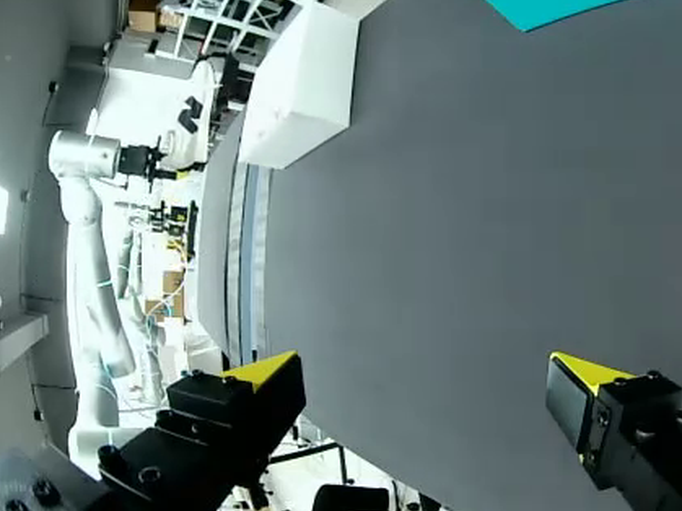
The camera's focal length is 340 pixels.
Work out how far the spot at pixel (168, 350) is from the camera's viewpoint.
4.50 metres
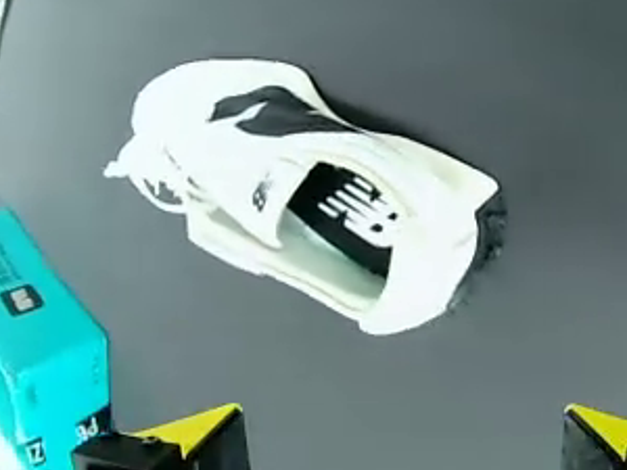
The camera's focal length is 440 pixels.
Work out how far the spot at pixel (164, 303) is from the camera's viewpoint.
0.44 metres
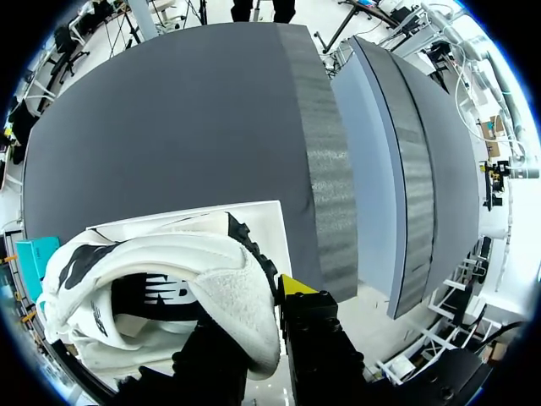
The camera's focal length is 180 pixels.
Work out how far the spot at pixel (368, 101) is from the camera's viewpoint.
0.56 metres
